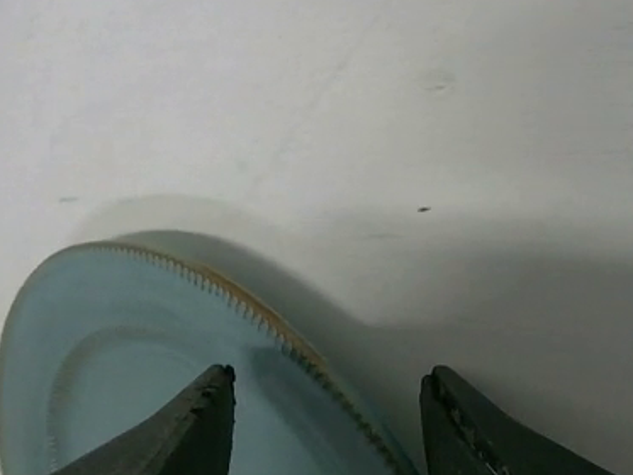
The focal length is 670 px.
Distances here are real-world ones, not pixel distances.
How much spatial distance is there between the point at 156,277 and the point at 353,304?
2.51 inches

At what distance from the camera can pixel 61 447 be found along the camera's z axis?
252 mm

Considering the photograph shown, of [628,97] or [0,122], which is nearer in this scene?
[628,97]

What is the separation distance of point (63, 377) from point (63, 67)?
4.27 inches

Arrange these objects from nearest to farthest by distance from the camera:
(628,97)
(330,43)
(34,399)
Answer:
(628,97) < (330,43) < (34,399)

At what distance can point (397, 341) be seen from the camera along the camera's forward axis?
0.500ft

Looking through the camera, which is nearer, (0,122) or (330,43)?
(330,43)

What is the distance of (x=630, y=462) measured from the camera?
0.403ft

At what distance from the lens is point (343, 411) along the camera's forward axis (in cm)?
14.9

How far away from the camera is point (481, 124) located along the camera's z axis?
13.0 cm

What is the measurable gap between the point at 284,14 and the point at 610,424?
112mm

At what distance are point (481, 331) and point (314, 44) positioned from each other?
2.87 inches

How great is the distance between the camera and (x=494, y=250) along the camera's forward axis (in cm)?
13.3

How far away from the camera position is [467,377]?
0.141 meters

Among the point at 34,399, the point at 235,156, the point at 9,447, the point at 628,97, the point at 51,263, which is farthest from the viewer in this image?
the point at 9,447

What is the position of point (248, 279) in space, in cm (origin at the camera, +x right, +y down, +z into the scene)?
(-1.9, 1.1, 17.9)

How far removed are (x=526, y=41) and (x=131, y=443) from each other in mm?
96

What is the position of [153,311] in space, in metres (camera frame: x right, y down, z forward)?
(-0.048, 0.022, 0.195)

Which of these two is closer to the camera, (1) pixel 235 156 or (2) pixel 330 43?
(2) pixel 330 43

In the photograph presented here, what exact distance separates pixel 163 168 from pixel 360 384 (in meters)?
0.084

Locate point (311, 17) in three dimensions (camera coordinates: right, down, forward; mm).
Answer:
(-2, -49, 151)

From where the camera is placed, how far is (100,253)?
20.9cm

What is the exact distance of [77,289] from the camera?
0.221 metres
